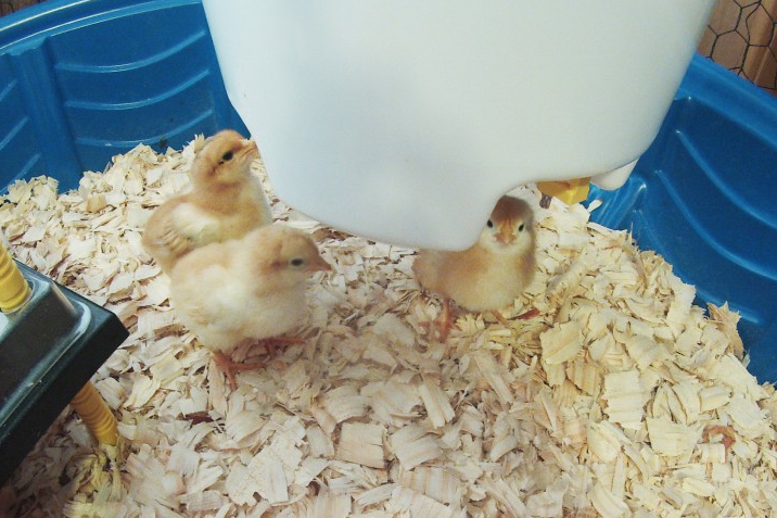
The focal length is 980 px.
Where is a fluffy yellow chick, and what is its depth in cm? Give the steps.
Pixel: (245, 290)
Edges: (188, 327), (315, 245)
Apparent span = sqrt((315 - 188)^2 + (327 - 245)^2) = 151 px
True span ≈ 8.5 cm
Distance from the camera = focal length * true span / apparent span = 980 * 8.5 / 151 = 55.2 cm
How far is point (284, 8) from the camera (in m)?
0.324
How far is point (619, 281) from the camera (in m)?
0.682
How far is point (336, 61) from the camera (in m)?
0.325
